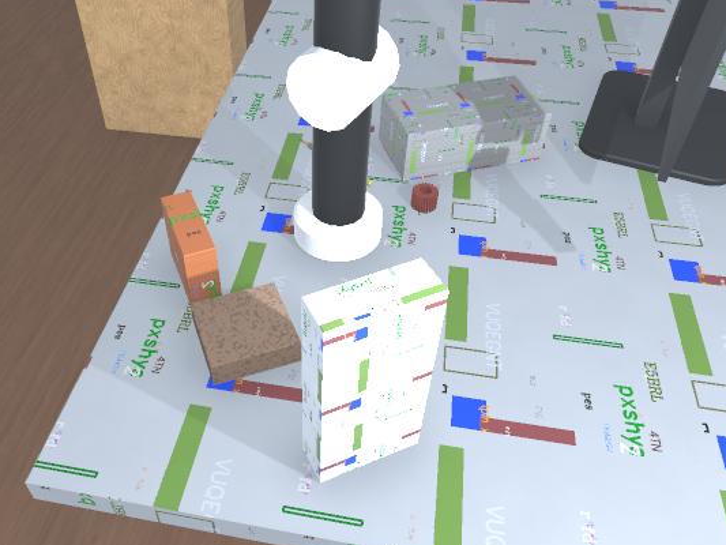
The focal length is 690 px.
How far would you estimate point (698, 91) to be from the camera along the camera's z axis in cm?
62.5

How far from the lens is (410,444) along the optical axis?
0.562 meters

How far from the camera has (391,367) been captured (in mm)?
469

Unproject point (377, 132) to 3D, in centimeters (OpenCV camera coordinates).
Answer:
(1.8, -17.8, 88.4)

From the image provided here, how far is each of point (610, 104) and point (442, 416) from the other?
0.549 meters

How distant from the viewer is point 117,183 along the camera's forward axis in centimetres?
177.0

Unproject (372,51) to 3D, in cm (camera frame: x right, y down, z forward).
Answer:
(0.7, -18.5, 57.9)

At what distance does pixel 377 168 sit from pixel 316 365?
1.415 ft

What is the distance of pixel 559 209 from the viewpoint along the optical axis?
2.594 ft

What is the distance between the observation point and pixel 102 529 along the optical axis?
1113mm

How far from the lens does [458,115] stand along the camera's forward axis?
80.1 centimetres

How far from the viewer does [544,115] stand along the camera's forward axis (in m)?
0.810

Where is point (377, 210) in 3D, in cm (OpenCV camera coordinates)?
(1.4, -6.4, 71.9)

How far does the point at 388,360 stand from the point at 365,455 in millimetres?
115

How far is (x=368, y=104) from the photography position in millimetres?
601
